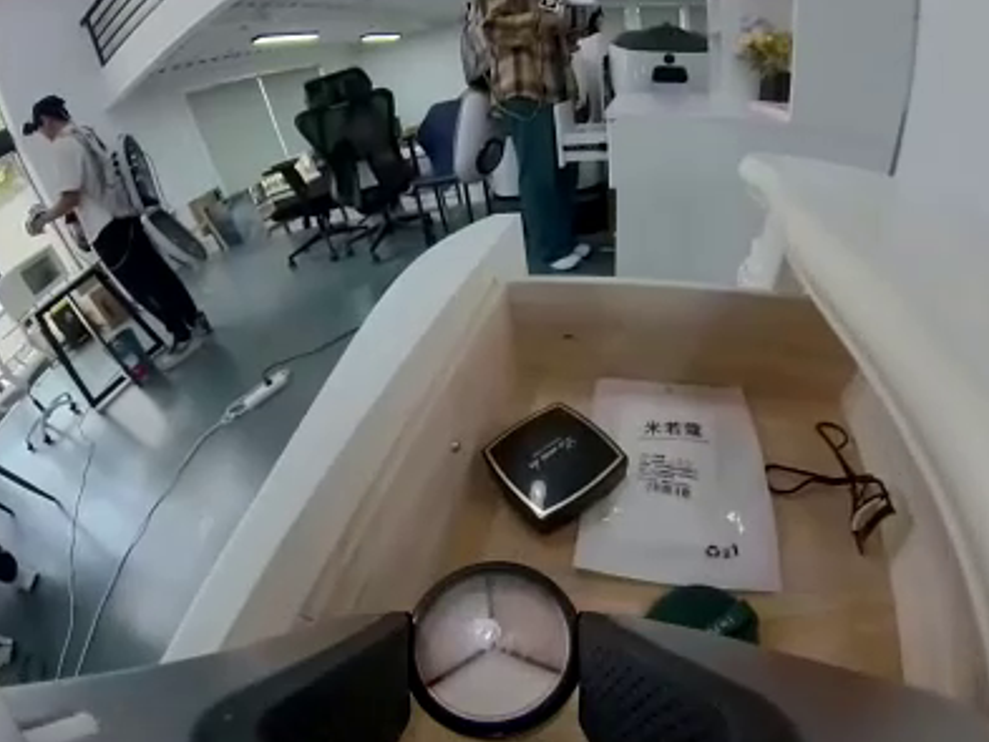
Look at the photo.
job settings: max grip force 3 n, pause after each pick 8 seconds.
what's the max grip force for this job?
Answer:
3 n
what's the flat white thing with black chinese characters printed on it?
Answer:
it's a white sachet with printed text on the front.
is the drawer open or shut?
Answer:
the drawer is open.
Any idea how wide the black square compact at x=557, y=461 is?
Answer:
Around 7.3 centimeters
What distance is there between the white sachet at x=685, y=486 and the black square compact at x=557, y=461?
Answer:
Around 7.9 centimeters
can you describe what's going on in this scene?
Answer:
a gripper is over a wooden-bottomed drawer with a few small items in it, and it has a round thing with a three-part face between its jaws. behind the drawer is a bright room with a grey floor, some office chairs and a couple of people standing around.
